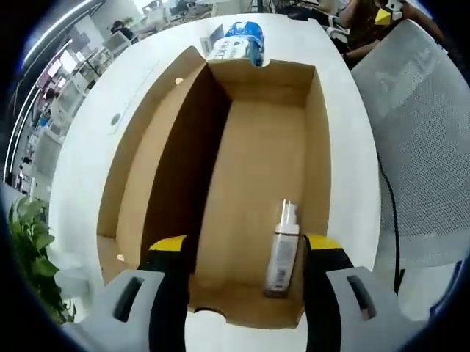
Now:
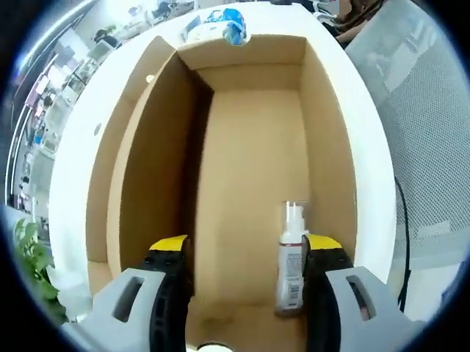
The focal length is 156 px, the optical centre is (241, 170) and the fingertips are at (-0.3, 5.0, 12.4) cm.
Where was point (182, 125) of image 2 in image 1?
[202, 127]
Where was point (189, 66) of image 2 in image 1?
[215, 77]
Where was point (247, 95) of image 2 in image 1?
[260, 108]
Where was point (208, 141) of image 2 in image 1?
[225, 143]
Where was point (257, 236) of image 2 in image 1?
[255, 224]
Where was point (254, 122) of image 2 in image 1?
[264, 132]
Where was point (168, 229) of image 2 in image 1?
[180, 215]
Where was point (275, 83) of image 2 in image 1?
[285, 101]
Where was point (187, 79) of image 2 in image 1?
[211, 87]
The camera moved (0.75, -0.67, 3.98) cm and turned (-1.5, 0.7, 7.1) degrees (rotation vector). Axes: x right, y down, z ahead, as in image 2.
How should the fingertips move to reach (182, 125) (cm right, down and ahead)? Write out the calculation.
In image 1: (202, 127)
Lens distortion: too large to triangulate
Estimated depth ≈ 16.9 cm
Right of the camera ≈ -7.0 cm
Down from the camera ≈ -5.3 cm
From the fingertips = (right, down, depth) - fingertips = (-7.0, -5.3, 16.9) - (-0.3, 5.0, 12.4) = (-6.7, -10.3, 4.5) cm
Between the fingers? no
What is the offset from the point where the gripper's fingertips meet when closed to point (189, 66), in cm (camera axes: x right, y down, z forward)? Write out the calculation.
In image 1: (215, 77)
Lens distortion: too large to triangulate
Estimated depth ≈ 15.6 cm
Right of the camera ≈ -6.6 cm
Down from the camera ≈ -13.0 cm
From the fingertips = (right, down, depth) - fingertips = (-6.6, -13.0, 15.6) - (-0.3, 5.0, 12.4) = (-6.3, -18.0, 3.2) cm
Between the fingers? no
